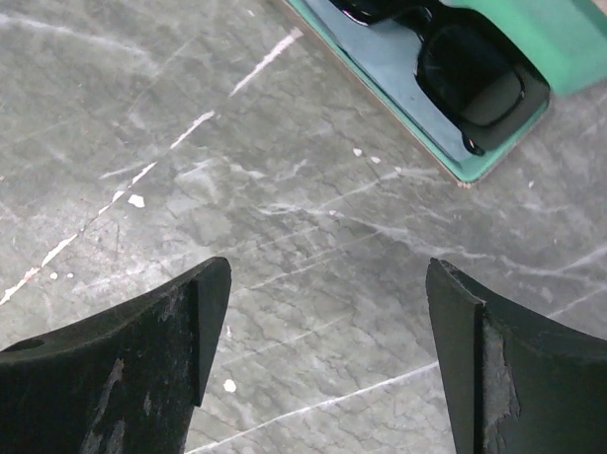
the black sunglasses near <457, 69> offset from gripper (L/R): right: 6.0 centimeters
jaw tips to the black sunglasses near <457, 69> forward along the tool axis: 10.7 centimeters
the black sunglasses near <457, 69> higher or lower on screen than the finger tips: higher
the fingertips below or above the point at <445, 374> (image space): above
